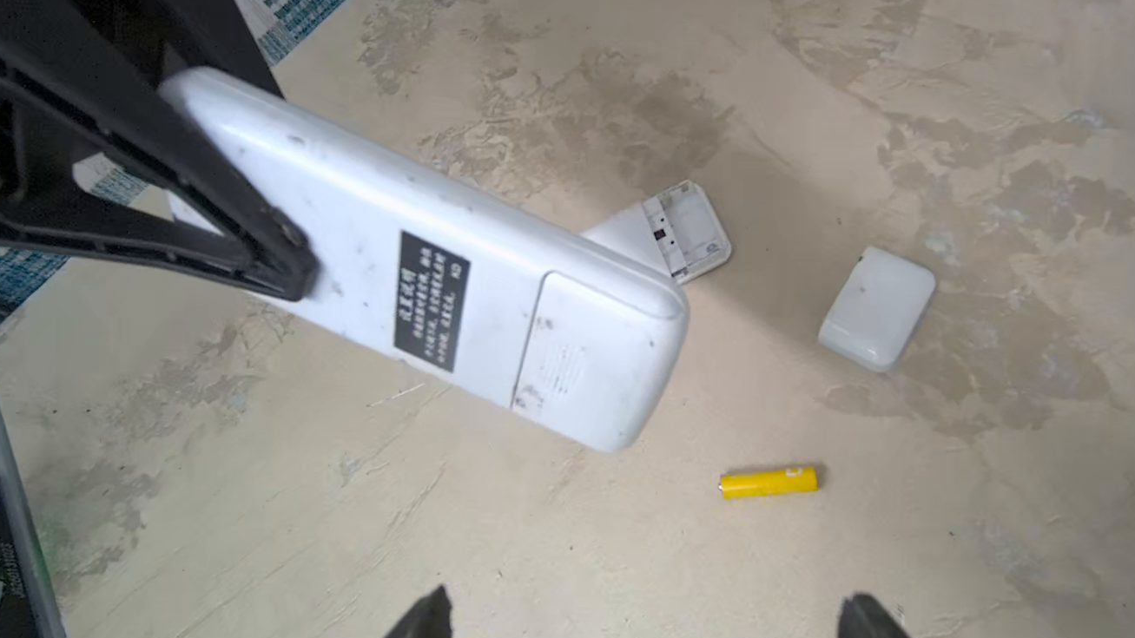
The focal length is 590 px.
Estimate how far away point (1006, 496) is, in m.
0.245
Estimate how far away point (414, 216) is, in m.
0.131
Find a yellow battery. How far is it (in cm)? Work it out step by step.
Pixel: (738, 486)
Endpoints: (720, 487), (816, 478)
Apparent size = sqrt((816 - 720)**2 + (487 - 478)**2) = 96 px
True size ~ 4.3 cm
Depth = focal length * true size / apparent size = 590 * 4.3 / 96 = 26.4 cm
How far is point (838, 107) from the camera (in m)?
0.352
